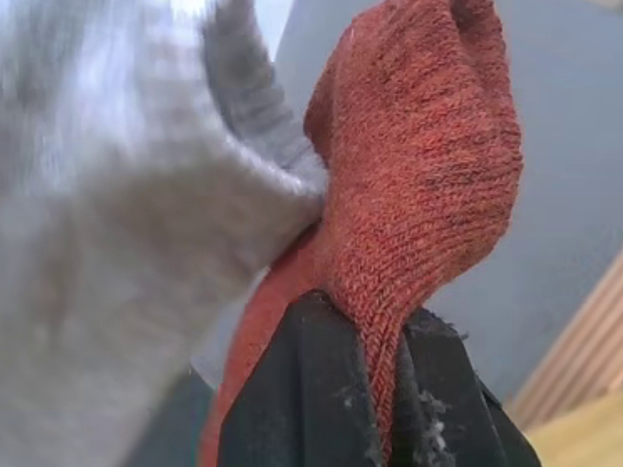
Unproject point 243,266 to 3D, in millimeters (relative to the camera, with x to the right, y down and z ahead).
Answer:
(-12, 6, 119)

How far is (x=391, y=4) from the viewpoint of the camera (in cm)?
10.2

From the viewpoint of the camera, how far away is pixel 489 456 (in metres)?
0.064

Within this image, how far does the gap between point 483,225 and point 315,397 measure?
33 millimetres

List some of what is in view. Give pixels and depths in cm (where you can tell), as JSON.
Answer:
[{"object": "clipped grey sock", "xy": [46, 193]}, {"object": "red sock", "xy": [406, 159], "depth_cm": 8.6}]

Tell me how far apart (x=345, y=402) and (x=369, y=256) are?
2.0cm

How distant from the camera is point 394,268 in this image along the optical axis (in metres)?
0.079

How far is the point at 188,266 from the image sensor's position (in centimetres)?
12.4

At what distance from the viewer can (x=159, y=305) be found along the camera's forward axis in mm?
133

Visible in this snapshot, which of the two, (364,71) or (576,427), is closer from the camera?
(364,71)

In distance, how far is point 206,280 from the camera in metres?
0.124

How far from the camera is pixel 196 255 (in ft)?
0.399

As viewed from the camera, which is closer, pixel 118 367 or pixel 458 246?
pixel 458 246

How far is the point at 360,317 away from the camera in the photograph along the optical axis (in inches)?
3.00

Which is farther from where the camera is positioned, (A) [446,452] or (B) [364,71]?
(B) [364,71]

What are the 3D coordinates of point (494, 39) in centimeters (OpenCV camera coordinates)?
(2.8, -3.0, 10.4)
